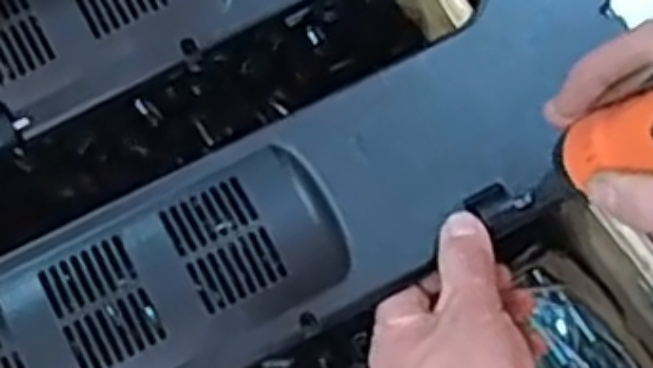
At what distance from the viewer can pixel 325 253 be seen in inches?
23.62

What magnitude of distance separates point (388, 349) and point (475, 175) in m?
0.11

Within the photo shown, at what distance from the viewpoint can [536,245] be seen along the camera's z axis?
71.0cm

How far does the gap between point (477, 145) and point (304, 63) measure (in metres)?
0.15

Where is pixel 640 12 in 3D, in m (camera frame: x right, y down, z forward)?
(0.207, -0.114, 0.751)

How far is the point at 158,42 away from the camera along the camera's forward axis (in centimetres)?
62.6

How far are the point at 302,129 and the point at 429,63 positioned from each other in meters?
0.09

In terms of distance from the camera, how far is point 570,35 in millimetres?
640

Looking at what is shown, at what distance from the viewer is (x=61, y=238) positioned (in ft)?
1.95

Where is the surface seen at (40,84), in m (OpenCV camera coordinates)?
(-0.159, -0.056, 0.614)

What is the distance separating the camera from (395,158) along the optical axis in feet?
2.04

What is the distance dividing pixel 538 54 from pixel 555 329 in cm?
19.2

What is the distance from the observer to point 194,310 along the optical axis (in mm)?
585

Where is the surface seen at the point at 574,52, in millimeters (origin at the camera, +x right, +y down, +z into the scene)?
(140, -75, 641)

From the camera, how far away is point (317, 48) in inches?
28.94

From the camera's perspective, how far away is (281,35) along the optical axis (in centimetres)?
74.9

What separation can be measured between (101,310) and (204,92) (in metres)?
0.22

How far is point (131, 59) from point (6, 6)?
7.8 cm
